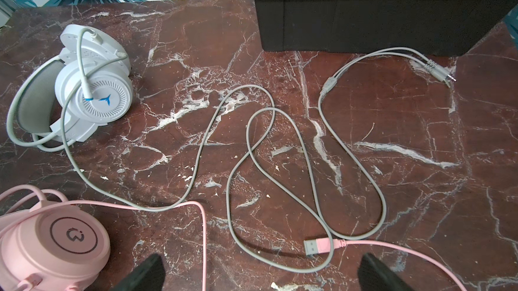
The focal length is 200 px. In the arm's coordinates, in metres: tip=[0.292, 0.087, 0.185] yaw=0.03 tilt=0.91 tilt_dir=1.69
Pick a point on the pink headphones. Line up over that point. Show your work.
Pink headphones: pixel (49, 258)
Where the gripper would land: (273, 253)
Gap right in the picture ≈ -0.222 m
Gap up in the picture ≈ 0.000 m
Picture right, in the arm's axes = (cos(yaw), sin(yaw)) = (cos(0.03), sin(0.03)) = (1.000, 0.030)
Picture up, in the arm's axes = (-sin(yaw), cos(yaw)) = (-0.030, 1.000)
Move = gap right × picture right + gap up × picture up = -0.222 × (1.000, 0.030) + 0.000 × (-0.030, 1.000) = (-0.222, -0.007) m
Target = tip + move = (0.292, 0.087) + (-0.222, -0.007) = (0.070, 0.080) m
Length of the move = √((-0.222)² + (-0.007)²) = 0.222 m
Lined up before moving (within 0.02 m)? 0.222 ≥ 0.02, so no
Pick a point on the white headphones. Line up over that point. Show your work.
White headphones: pixel (98, 46)
Where the gripper would land: (273, 253)
Gap right in the picture ≈ -0.264 m
Gap up in the picture ≈ 0.284 m
Picture right, in the arm's axes = (cos(yaw), sin(yaw)) = (cos(0.03), sin(0.03)) = (1.000, 0.030)
Picture up, in the arm's axes = (-sin(yaw), cos(yaw)) = (-0.030, 1.000)
Move = gap right × picture right + gap up × picture up = -0.264 × (1.000, 0.030) + 0.284 × (-0.030, 1.000) = (-0.273, 0.276) m
Target = tip + move = (0.292, 0.087) + (-0.273, 0.276) = (0.019, 0.363) m
Length of the move = √((-0.273)² + 0.276²) = 0.388 m
Lined up before moving (within 0.02 m)? 0.388 ≥ 0.02, so no
